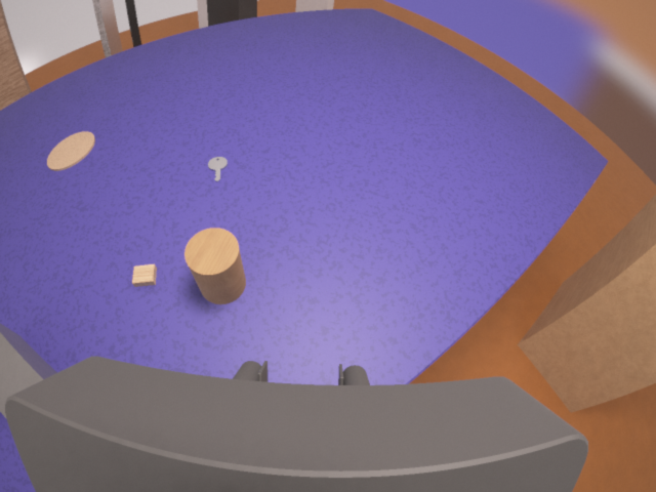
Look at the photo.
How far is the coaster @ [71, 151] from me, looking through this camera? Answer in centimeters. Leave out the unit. 40.7
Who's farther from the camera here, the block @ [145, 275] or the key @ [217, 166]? key
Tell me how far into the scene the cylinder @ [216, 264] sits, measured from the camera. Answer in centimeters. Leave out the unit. 26.1
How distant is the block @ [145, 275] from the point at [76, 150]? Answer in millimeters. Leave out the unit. 319
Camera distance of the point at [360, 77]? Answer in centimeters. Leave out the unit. 61.1
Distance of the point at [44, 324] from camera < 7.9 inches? No
